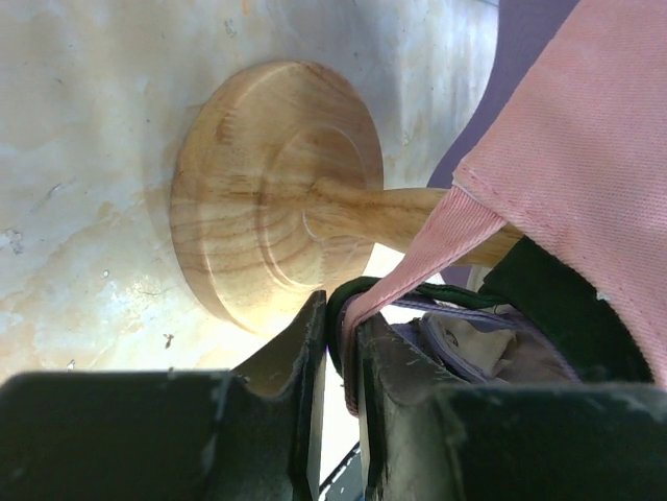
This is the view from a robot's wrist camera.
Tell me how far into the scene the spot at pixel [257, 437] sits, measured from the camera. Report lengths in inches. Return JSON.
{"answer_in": 1.9}
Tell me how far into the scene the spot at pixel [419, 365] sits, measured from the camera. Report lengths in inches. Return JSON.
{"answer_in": 3.3}
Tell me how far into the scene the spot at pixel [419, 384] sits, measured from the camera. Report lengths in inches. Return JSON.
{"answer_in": 2.8}
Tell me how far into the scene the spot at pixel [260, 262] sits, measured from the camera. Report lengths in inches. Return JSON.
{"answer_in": 7.9}
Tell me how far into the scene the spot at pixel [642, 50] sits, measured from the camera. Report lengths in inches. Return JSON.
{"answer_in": 3.8}
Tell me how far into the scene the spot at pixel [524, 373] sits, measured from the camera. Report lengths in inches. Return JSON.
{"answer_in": 5.4}
